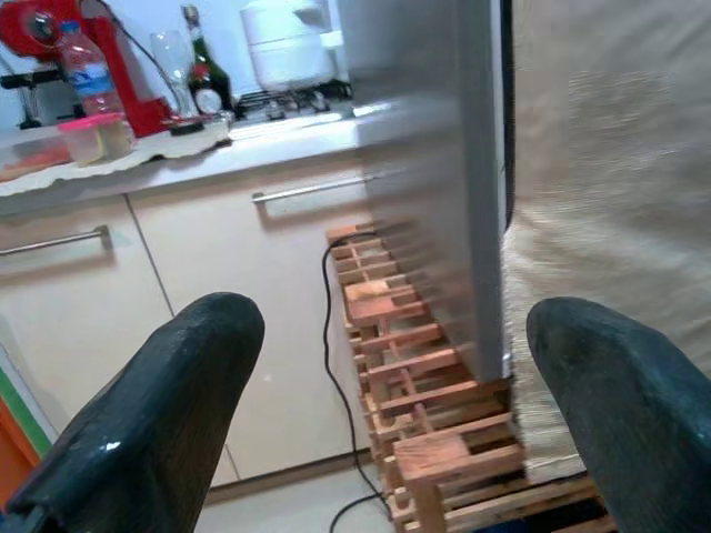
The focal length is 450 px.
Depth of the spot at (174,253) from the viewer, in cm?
Roughly 75.4 cm
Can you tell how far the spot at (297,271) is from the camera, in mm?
Roughly 808 mm
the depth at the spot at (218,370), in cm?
Roughly 7.9 cm
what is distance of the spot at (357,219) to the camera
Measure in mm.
Roughly 783 mm
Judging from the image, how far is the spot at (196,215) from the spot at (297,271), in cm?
Roughly 19.5 cm
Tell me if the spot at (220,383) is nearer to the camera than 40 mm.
No
